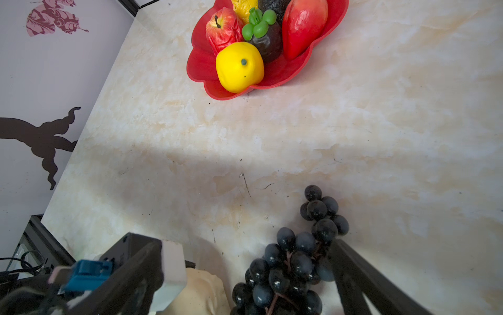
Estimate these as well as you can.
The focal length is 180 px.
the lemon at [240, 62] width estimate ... 6.0 centimetres
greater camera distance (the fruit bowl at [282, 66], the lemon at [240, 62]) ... The fruit bowl
